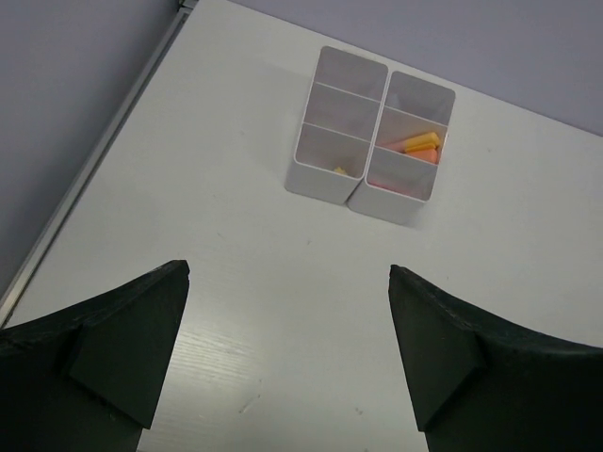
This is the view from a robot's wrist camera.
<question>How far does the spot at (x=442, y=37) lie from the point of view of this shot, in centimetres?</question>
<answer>64.5 cm</answer>
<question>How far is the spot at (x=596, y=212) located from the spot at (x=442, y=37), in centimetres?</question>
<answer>41.4 cm</answer>
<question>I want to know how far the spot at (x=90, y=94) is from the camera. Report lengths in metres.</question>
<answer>0.500 m</answer>
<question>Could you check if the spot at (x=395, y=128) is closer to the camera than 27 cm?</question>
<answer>no</answer>
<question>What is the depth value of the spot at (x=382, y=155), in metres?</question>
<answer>0.487 m</answer>
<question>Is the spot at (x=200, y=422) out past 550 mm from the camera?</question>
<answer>no</answer>
